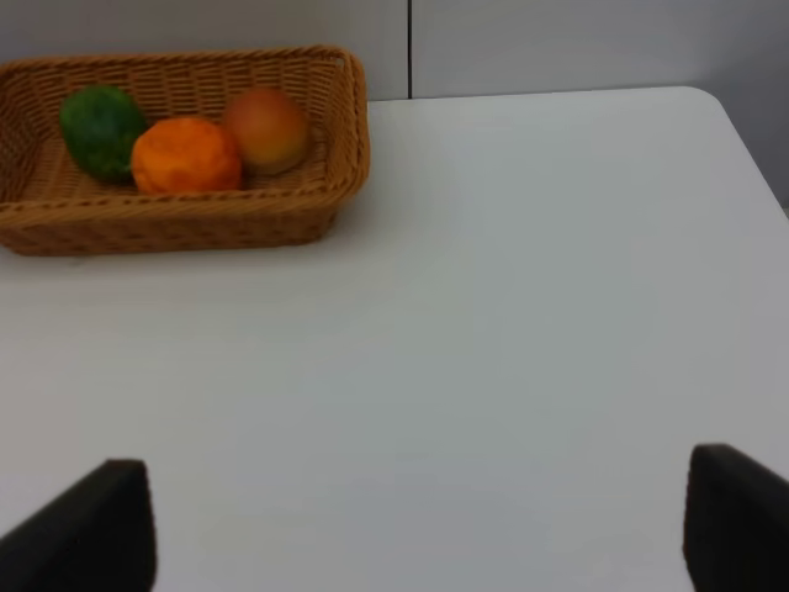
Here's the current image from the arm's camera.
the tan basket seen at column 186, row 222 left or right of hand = left
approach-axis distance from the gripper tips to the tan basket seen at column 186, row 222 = 39.9 centimetres
